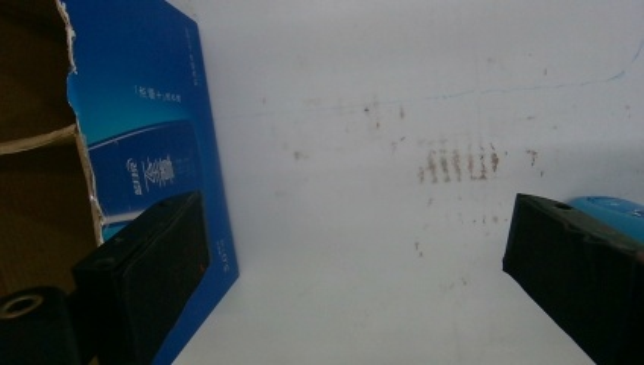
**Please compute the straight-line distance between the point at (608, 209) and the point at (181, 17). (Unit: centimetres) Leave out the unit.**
38

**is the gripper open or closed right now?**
open

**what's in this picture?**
a scuffed white surface with a torn-edged blue cardboard box on the left, a partly hidden blue object on the right, and two black gripper fingers in front.

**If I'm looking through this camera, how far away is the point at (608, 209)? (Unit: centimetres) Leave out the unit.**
26

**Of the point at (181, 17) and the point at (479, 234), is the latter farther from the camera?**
yes

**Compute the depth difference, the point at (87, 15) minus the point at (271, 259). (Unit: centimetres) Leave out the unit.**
-17

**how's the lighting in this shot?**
kind of dim

